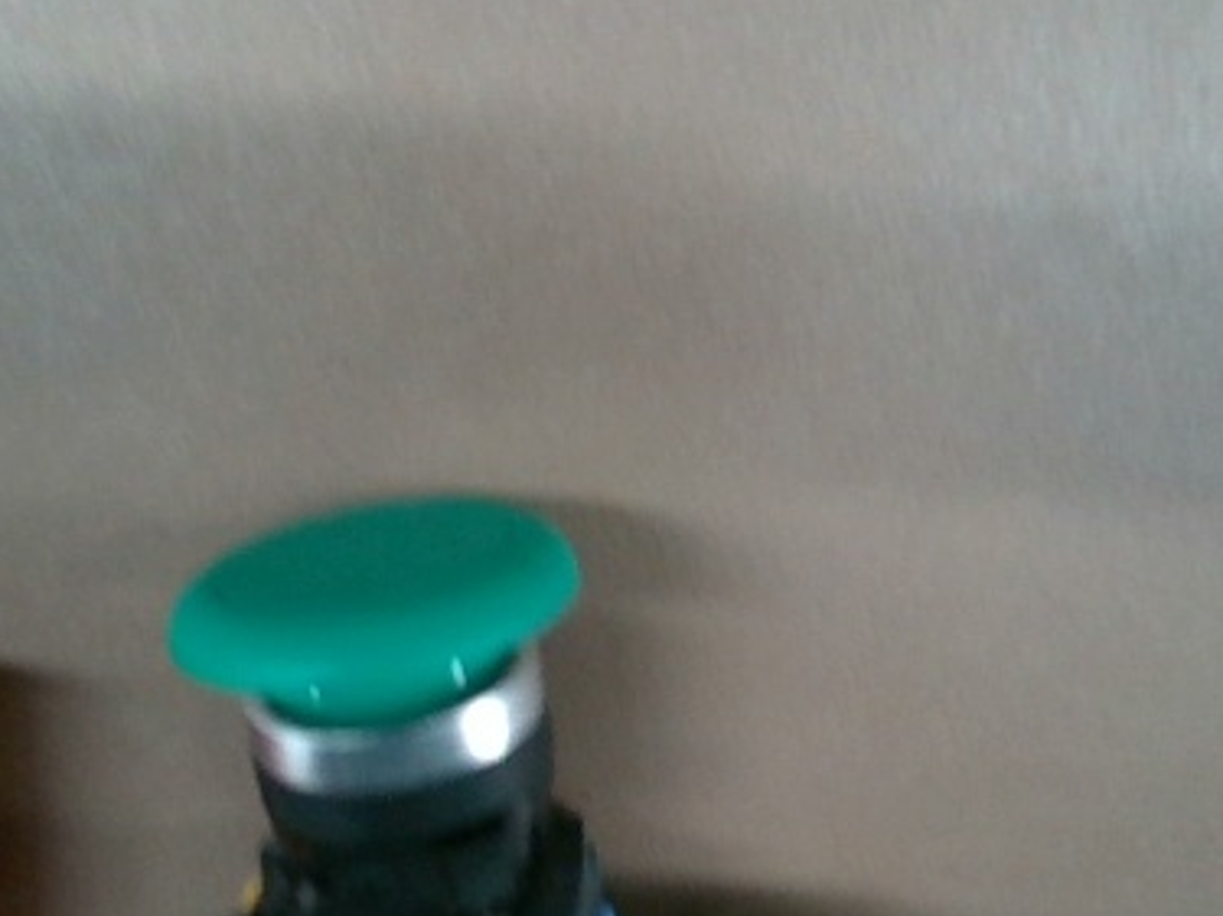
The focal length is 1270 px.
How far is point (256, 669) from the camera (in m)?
0.11
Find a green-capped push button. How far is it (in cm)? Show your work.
Position in the image: (376, 614)
Edge pixels: (181, 664), (577, 566)
Size in pixels = √((577 - 181)² + (664 - 566)²) = 408 px
Real size ≈ 3.7 cm
Distance = focal length × real size / size in pixels = 1270 × 3.7 / 408 = 11.5 cm
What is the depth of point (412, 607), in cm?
11.2
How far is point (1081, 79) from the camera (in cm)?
12.1
